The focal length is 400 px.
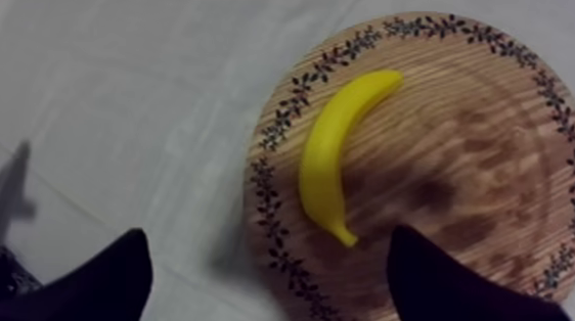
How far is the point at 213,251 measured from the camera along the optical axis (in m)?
0.339

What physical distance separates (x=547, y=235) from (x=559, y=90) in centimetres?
12.7

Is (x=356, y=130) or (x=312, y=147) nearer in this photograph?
(x=312, y=147)

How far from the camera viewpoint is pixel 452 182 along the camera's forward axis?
30.3 centimetres

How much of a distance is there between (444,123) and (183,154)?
0.781ft

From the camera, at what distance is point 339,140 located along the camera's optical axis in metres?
0.304

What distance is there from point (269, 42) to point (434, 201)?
0.702 feet

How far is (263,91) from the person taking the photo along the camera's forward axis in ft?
1.199

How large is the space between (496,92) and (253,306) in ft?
0.913

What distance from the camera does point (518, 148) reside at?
294 mm

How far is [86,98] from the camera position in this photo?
1.381 feet

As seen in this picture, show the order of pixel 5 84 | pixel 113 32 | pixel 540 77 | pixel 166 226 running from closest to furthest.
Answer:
pixel 540 77 → pixel 166 226 → pixel 113 32 → pixel 5 84

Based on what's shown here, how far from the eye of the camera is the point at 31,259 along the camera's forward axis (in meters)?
0.389

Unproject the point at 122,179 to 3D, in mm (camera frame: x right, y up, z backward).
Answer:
(-168, -20, -381)

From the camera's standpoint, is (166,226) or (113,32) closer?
(166,226)

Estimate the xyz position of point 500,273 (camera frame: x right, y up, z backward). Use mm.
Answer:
(169, -90, -274)

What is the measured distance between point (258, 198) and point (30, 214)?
297mm

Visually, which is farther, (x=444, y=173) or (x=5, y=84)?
(x=5, y=84)

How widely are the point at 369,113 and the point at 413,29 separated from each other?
0.299 ft

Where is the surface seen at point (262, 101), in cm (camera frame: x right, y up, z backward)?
(-2.3, 5.4, -36.3)

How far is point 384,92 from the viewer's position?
314 mm

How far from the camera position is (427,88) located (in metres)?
0.327

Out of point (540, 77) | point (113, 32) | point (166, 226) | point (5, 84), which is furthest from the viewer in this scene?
point (5, 84)
